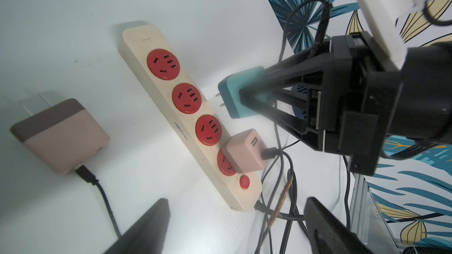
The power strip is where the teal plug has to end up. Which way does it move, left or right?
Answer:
left
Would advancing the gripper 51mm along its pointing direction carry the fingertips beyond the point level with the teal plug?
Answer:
no
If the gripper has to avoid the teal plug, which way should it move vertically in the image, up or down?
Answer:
down
